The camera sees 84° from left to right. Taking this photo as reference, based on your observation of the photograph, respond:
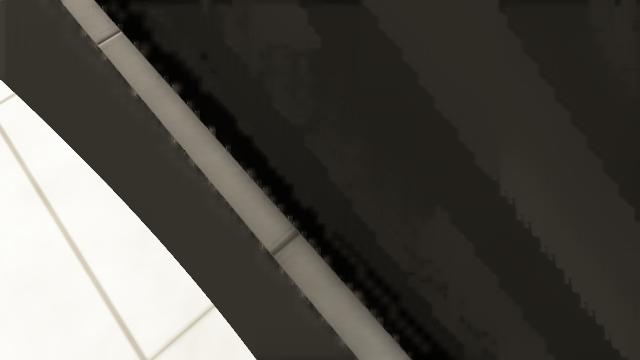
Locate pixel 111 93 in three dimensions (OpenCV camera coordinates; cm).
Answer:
(-3.9, -1.6, 6.6)

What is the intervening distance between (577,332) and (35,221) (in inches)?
30.10

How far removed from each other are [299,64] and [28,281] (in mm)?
671

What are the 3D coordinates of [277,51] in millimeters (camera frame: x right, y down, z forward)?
(-18, -56, 154)

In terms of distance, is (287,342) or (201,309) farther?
(201,309)

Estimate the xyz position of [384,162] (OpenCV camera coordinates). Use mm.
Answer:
(26, -7, 142)

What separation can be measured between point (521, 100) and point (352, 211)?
0.547ft

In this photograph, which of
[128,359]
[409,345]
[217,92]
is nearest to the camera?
[217,92]

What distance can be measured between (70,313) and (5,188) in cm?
27.4

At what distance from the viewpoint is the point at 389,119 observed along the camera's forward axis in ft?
0.382

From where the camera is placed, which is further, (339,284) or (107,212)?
(107,212)

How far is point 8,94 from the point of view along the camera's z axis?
716 millimetres

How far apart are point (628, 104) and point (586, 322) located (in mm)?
78

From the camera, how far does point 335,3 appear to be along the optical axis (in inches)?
3.86

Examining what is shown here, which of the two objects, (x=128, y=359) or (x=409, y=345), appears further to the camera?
(x=128, y=359)

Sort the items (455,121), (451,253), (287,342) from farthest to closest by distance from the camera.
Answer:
1. (451,253)
2. (455,121)
3. (287,342)

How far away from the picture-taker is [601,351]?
0.354 ft

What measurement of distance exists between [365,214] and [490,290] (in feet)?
0.278

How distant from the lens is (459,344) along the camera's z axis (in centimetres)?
24.1

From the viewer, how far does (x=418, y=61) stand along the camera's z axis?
0.286ft

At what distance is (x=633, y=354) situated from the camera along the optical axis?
9.6 cm

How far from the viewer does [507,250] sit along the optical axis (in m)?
0.112

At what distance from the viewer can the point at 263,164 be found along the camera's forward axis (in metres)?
0.411
